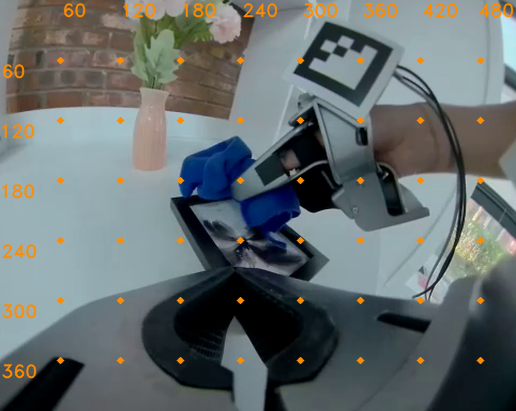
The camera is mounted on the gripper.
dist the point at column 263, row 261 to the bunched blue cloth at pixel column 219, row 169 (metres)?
I get 0.095 metres.
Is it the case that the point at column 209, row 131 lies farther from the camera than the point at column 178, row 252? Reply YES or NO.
YES
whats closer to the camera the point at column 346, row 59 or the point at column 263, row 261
The point at column 346, row 59 is closer to the camera.
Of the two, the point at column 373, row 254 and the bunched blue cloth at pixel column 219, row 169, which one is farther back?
The point at column 373, row 254 is the farther one.
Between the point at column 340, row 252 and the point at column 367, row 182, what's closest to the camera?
The point at column 367, row 182.
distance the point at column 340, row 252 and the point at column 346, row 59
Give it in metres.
About 0.207 metres, straight-line.
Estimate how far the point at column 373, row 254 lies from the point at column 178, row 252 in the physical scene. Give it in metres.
Straight line: 0.268 metres.
